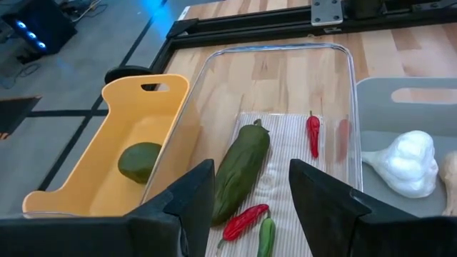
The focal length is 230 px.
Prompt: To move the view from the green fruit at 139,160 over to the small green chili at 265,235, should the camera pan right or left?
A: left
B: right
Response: B

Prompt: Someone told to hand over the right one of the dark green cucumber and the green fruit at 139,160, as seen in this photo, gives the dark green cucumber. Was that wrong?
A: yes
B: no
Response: B

